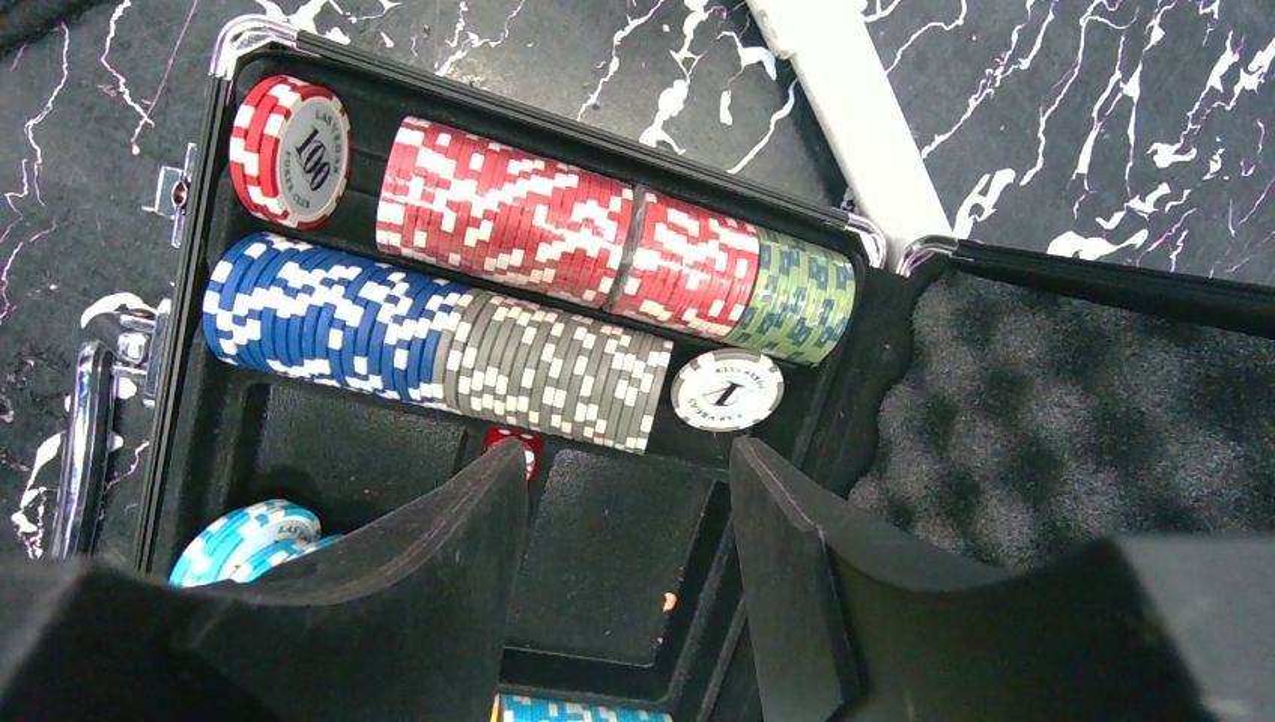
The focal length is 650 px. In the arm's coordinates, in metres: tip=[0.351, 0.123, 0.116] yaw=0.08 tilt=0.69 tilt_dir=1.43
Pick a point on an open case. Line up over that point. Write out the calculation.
Open case: at (820, 399)
Going straight down, the gripper lands at: (599, 397)
Offset right in the picture ≈ 0.076 m
Offset up in the picture ≈ -0.006 m
Picture right, in the arm's axes = (cos(yaw), sin(yaw)) = (cos(0.08), sin(0.08)) = (0.997, 0.080)
Picture up, in the arm's axes = (-sin(yaw), cos(yaw)) = (-0.080, 0.997)
Move = offset right * picture right + offset up * picture up = 0.076 * (0.997, 0.080) + (-0.006) * (-0.080, 0.997) = (0.076, 0.000) m
Target = tip + move = (0.351, 0.123) + (0.076, 0.000) = (0.427, 0.123) m
Distance to move = sqrt(0.076^2 + 0.000^2) = 0.076 m
Already lined up (within 0.02 m)? 0.076 >= 0.02, so no
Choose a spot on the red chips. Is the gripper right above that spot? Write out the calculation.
Red chips: at (511, 209)
Going straight down, the gripper lands at: (599, 397)
Offset right in the picture ≈ -0.024 m
Offset up in the picture ≈ 0.055 m
Picture right, in the arm's axes = (cos(yaw), sin(yaw)) = (cos(0.08), sin(0.08)) = (0.997, 0.080)
Picture up, in the arm's axes = (-sin(yaw), cos(yaw)) = (-0.080, 0.997)
Move = offset right * picture right + offset up * picture up = -0.024 * (0.997, 0.080) + 0.055 * (-0.080, 0.997) = (-0.028, 0.053) m
Target = tip + move = (0.351, 0.123) + (-0.028, 0.053) = (0.323, 0.176) m
Distance to move = sqrt((-0.028)^2 + 0.053^2) = 0.060 m
Lined up (within 0.02 m)? 0.060 >= 0.02, so no
